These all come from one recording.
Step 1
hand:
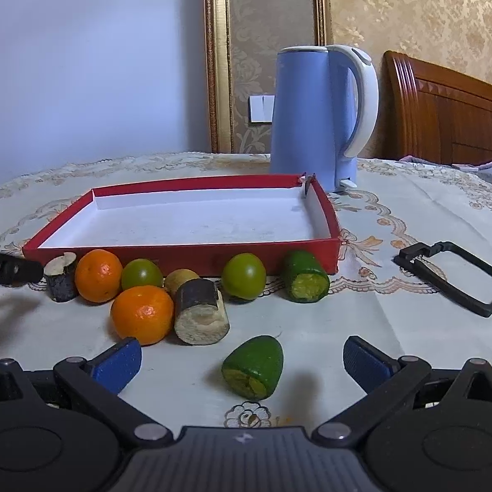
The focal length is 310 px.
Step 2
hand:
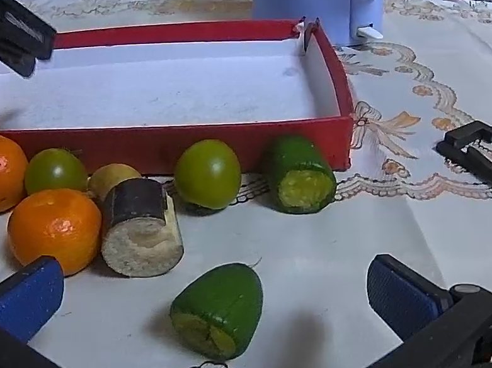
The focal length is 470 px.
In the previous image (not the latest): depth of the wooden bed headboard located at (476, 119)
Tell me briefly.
Depth: 92.0 cm.
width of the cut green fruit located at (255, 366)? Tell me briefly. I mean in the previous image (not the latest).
About 3.8 cm, judging by the image.
